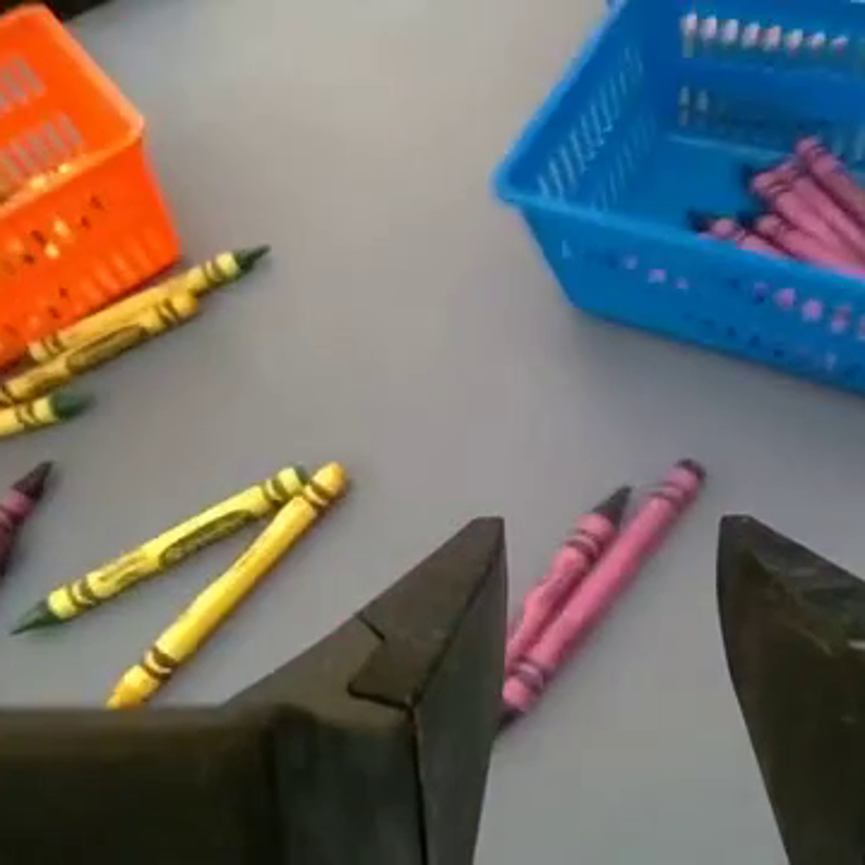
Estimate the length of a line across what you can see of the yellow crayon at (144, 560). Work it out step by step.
Physical span ≈ 9.2 cm
Edges: (15, 629), (306, 475)
Apparent span = √((306 - 15)² + (629 - 475)²) = 329 px
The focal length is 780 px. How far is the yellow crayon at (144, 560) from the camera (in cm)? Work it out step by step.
Distance from the camera = focal length · physical span / apparent span = 780 · 9.2 / 329 = 21.8 cm
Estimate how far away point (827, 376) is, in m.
0.22
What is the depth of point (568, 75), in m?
0.23
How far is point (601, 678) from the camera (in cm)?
19.6
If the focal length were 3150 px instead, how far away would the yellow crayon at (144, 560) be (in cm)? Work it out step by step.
Distance from the camera = focal length · physical span / apparent span = 3150 · 9.2 / 329 = 88.1 cm
